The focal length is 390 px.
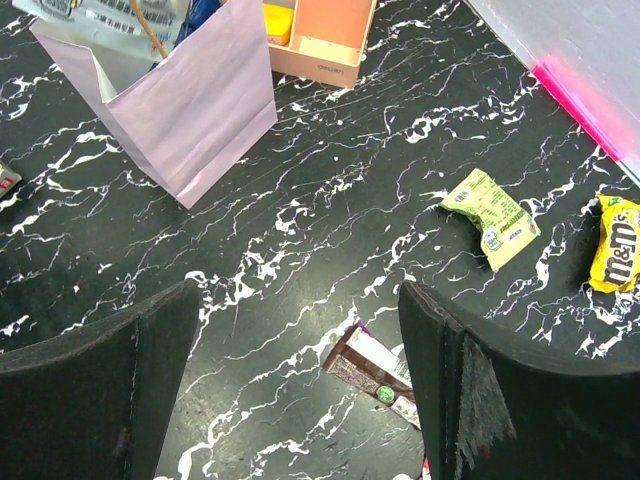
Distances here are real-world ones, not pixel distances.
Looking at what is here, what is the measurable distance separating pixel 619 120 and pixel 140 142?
21.05 inches

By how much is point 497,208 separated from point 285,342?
0.889 feet

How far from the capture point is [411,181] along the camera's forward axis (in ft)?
1.51

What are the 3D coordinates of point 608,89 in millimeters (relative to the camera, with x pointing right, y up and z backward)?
(344, 184, -465)

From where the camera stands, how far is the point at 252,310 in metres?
0.41

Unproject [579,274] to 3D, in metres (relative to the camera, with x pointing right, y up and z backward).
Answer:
(0.293, -0.035, -0.441)

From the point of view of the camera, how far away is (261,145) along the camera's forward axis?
463 mm

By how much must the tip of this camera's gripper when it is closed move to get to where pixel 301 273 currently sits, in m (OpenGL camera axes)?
(-0.013, -0.015, -0.276)

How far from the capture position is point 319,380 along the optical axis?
0.40 m

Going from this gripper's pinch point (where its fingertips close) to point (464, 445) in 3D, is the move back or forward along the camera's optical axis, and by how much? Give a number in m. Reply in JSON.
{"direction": "back", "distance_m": 0.058}

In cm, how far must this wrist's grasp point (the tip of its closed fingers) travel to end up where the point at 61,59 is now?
25.2

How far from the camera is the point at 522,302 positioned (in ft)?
1.41

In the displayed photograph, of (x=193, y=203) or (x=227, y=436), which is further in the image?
(x=193, y=203)

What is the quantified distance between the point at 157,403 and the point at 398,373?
29.9cm

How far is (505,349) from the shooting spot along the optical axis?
81 mm

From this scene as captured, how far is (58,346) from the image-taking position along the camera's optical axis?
81mm

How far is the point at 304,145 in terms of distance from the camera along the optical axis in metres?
0.47

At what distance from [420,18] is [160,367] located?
0.56 metres

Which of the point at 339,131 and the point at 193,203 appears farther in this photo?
the point at 339,131

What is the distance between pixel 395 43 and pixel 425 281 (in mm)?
315

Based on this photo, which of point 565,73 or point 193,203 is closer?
point 193,203

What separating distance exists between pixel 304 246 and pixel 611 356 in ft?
1.15

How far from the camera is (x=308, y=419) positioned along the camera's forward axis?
38.7 cm

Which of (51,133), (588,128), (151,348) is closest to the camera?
(151,348)

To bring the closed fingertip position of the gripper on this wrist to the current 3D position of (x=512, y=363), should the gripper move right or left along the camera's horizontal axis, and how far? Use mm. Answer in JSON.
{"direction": "right", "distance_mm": 43}

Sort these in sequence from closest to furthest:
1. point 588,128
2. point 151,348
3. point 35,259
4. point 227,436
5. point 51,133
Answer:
point 151,348, point 227,436, point 35,259, point 51,133, point 588,128

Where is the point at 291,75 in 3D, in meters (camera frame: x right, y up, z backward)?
(-0.037, 0.210, -0.491)
